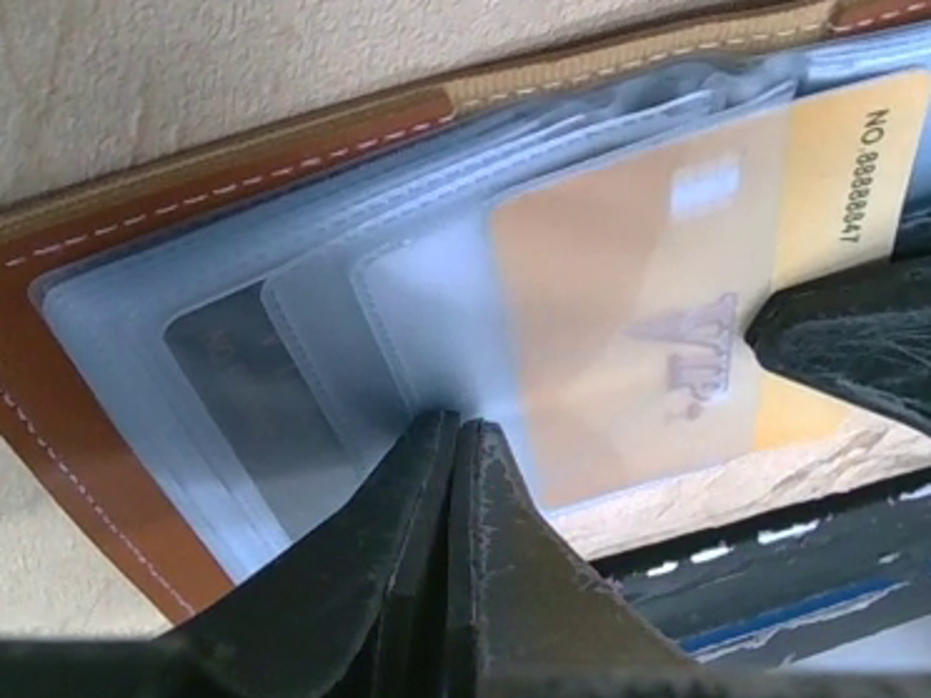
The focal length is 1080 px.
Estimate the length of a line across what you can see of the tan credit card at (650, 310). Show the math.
Real span ~ 5.5 cm
Edge pixels: (515, 347), (890, 247)
Span in pixels = sqrt((890 - 515)**2 + (347 - 247)**2) = 388 px
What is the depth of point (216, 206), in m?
0.11
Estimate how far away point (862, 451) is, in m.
0.25
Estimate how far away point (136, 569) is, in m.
0.15
